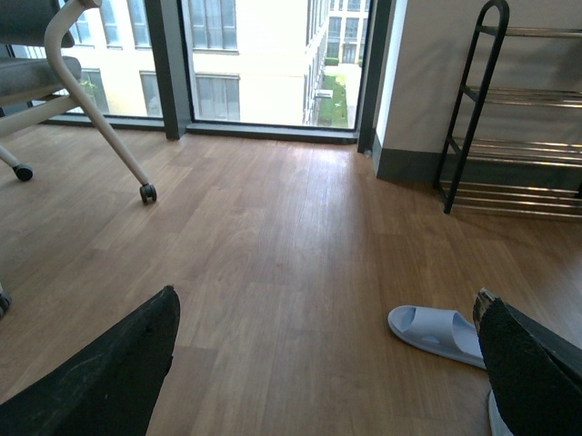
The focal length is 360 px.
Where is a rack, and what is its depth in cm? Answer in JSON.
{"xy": [548, 202], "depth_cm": 113.3}
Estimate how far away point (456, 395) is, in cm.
59.8
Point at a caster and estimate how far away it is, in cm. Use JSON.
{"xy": [148, 193], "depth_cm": 109.4}
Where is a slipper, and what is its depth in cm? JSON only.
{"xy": [441, 331], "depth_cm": 63.8}
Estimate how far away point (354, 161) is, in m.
1.38
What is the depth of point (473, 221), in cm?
103.3
